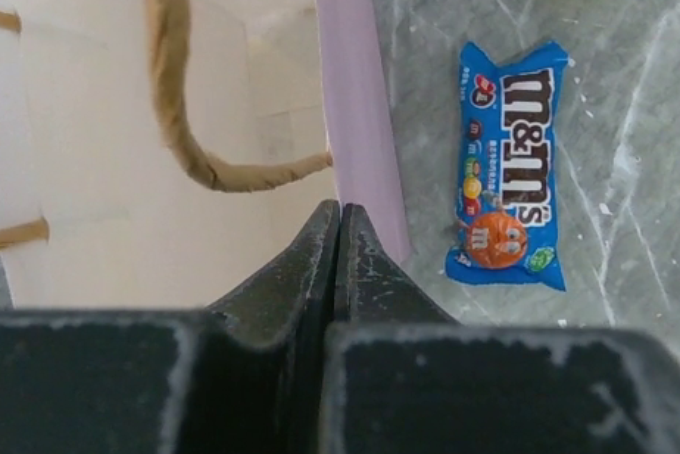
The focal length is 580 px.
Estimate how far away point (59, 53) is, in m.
0.169
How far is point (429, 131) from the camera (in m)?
0.331
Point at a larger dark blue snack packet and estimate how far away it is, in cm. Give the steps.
Location: (508, 233)
Endpoints: (505, 281), (508, 64)
Size in the image = √((508 - 505)² + (281 - 64)²) = 217 px
Physical size ≈ 11.5 cm
Depth = focal length × physical size / size in the image = 580 × 11.5 / 217 = 30.7 cm
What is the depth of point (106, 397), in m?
0.031
